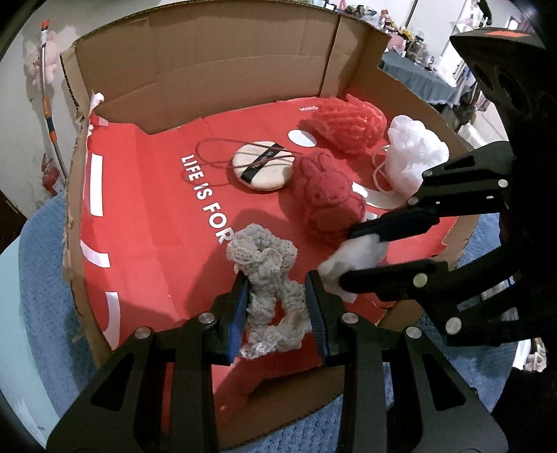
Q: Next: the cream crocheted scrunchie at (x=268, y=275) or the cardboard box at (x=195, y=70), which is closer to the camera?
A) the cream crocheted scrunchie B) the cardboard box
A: A
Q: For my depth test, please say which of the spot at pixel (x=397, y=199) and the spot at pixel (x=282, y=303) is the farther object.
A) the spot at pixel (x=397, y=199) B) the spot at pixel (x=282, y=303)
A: A
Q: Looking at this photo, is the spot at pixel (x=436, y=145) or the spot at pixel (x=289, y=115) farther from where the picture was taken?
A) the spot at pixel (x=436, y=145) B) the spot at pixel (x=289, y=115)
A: B
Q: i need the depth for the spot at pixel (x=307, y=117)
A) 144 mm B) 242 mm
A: B
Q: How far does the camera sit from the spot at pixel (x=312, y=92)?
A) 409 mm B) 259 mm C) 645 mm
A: B
